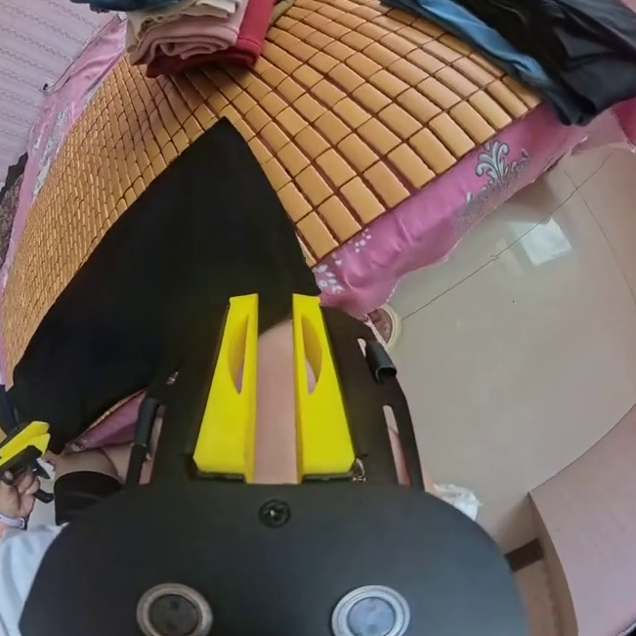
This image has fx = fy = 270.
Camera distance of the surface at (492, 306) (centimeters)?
59.3
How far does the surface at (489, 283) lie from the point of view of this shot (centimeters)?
59.5
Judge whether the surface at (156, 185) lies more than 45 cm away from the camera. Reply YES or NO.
NO
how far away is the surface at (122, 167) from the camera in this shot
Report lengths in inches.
12.6
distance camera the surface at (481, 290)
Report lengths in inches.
23.6
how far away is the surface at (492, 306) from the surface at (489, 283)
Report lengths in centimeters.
5.3
